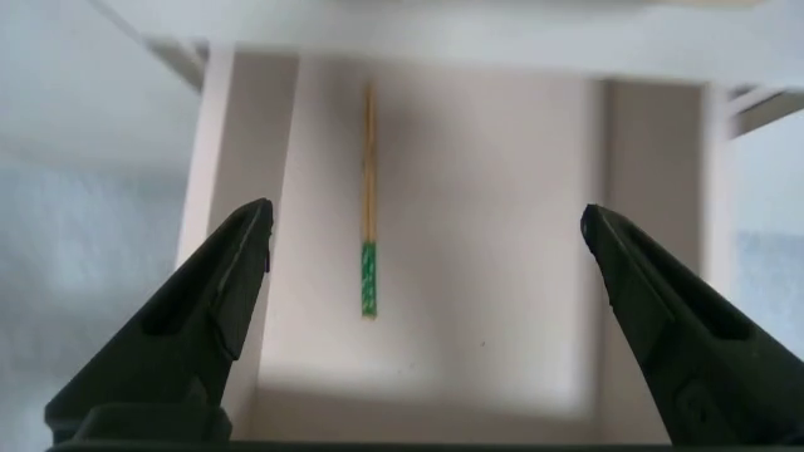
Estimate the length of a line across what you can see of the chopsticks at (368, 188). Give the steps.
Physical size ≈ 24.4 cm
Endpoints: (368, 83), (368, 317)
Apparent size = 317 − 83 = 234 px
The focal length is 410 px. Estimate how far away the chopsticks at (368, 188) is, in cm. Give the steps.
Distance = focal length × physical size / apparent size = 410 × 24.4 / 234 = 42.8 cm
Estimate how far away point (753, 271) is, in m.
0.782
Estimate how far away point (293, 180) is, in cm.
42.7
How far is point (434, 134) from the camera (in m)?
0.430
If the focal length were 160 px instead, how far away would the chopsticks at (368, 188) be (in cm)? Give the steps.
Distance = focal length × physical size / apparent size = 160 × 24.4 / 234 = 16.7 cm
